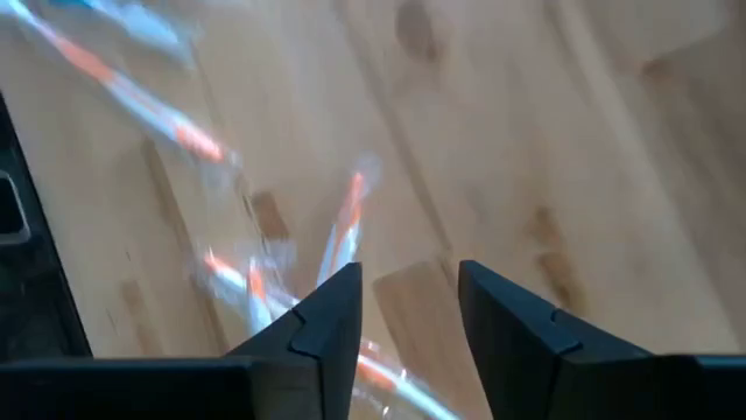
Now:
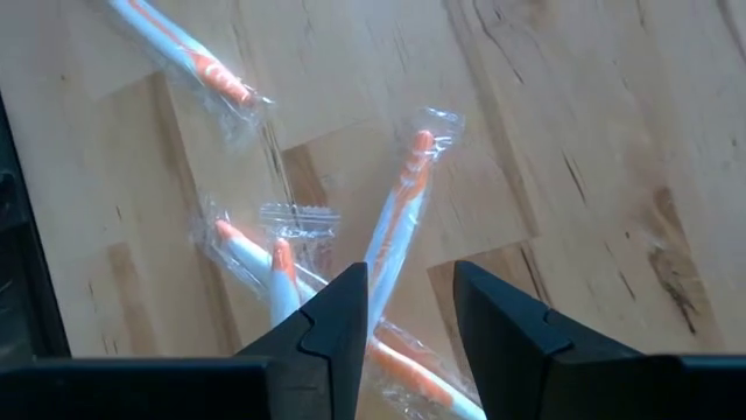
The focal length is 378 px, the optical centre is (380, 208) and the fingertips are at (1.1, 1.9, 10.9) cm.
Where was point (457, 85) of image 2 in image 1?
[379, 138]
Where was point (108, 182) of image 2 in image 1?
[117, 231]
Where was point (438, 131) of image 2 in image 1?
[367, 172]
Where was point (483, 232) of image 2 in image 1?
[407, 250]
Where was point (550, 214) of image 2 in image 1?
[458, 231]
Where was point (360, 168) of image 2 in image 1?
[311, 207]
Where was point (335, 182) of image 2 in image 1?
[293, 219]
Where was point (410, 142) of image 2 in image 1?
[347, 184]
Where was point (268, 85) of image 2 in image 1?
[237, 146]
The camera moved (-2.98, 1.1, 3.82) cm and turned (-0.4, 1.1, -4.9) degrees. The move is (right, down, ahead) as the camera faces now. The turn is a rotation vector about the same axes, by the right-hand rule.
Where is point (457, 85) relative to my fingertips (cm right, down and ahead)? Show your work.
In image 1: (379, 138)
Lens distortion: small
Corrected for the turn = (379, 138) rotated by (0.4, -1.1, 4.9) degrees = (378, 135)
Parallax in x = 378 - 457 = -79 px
Pixels from centre = 378 - 380 = -2 px
Depth = (focal length · move right - pixels from centre · move ahead) / parallax = (378 · (-2.98) - (-2) · 3.82) / (-79) = (-1126.44 - (-7.64)) / (-79) = -1118.8 / (-79) = 14.2 cm
Right of the camera = (x - centre x) · depth / focal length = (457 - 380) · 14.2 / 378 = 2.9 cm
Down from the camera = (y - centre y) · depth / focal length = (85 - 208) · 14.2 / 378 = -4.6 cm
From the fingertips = (right, down, depth) - fingertips = (2.9, -4.6, 14.2) - (1.1, 1.9, 10.9) = (1.8, -6.5, 3.3) cm
Between the fingers? no
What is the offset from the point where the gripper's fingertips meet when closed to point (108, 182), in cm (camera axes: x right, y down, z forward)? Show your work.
In image 1: (117, 231)
Lens distortion: small
Corrected for the turn = (117, 231) rotated by (0.4, -1.1, 4.9) degrees = (105, 205)
Parallax in y = 205 - 182 = 23 px
Pixels from centre = 205 - 208 = -3 px
Depth = (focal length · move down - pixels from centre · move ahead) / parallax = (378 · 1.1 - (-3) · 3.82) / 23 = (415.8 - (-11.46)) / 23 = 427.26 / 23 = 18.6 cm
Right of the camera ≈ -13.6 cm
Down from the camera ≈ -1.3 cm
From the fingertips = (right, down, depth) - fingertips = (-13.6, -1.3, 18.6) - (1.1, 1.9, 10.9) = (-14.7, -3.2, 7.7) cm
Between the fingers? no
